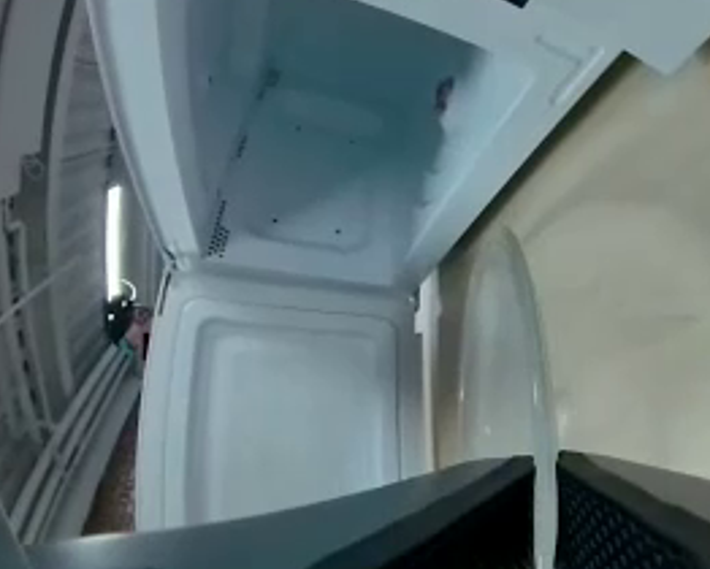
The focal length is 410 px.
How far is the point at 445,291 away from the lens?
39.7 cm

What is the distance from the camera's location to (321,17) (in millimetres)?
404

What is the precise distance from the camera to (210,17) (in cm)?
33.0

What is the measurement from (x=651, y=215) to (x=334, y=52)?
15.78 inches

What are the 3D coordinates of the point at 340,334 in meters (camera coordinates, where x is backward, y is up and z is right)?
(-0.411, -0.047, -0.015)

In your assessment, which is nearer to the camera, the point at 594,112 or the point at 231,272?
the point at 594,112

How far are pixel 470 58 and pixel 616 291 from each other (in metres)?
0.237

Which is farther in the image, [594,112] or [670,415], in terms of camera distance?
[594,112]

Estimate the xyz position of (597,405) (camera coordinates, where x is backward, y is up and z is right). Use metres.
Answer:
(-0.167, -0.061, 0.109)

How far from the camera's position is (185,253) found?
1.287ft

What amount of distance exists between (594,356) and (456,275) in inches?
8.14

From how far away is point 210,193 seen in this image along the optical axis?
388 millimetres

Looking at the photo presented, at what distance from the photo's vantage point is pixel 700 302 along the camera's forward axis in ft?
0.371

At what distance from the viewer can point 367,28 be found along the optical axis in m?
0.400

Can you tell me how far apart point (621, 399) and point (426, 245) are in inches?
8.53

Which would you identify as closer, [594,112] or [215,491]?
[594,112]

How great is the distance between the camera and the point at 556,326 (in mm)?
207
